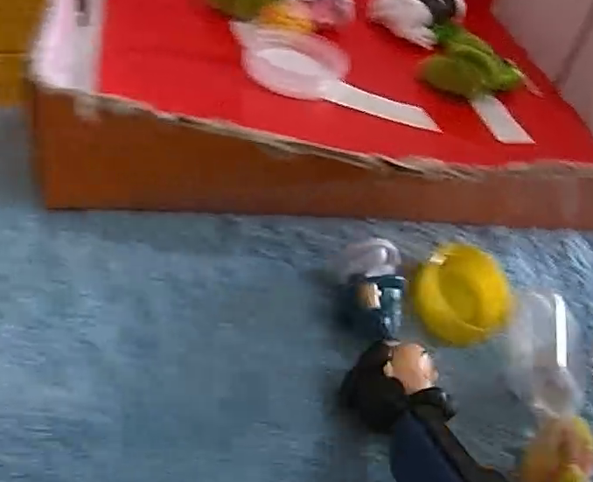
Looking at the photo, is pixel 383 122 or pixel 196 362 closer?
pixel 196 362

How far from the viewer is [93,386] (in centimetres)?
11.5

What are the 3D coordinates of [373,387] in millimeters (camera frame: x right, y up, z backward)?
(19, -34, -123)

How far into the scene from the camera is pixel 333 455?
0.12 meters

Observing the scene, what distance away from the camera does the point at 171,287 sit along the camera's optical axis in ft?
0.45

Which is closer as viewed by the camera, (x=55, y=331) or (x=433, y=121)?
(x=55, y=331)

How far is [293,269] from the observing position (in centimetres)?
15.3

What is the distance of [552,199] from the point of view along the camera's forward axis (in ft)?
0.58

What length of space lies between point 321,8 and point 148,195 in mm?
148

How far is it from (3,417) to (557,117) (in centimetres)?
28.2

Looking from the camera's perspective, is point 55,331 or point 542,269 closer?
point 55,331

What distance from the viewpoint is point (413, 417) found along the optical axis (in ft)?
0.36

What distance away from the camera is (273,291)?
147 millimetres

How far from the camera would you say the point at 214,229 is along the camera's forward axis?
0.15 metres

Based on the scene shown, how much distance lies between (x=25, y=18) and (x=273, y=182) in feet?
0.54

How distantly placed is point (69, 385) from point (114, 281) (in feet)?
0.10

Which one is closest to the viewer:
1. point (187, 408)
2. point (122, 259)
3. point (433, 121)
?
point (187, 408)

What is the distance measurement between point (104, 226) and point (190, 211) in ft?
0.08

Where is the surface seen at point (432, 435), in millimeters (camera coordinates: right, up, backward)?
(29, -38, -101)

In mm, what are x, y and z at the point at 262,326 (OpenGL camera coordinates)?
(-9, -22, -139)

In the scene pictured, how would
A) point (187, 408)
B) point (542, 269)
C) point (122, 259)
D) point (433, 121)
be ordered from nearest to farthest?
point (187, 408), point (122, 259), point (542, 269), point (433, 121)

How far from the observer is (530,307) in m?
0.15

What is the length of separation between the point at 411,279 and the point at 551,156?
4.61 inches
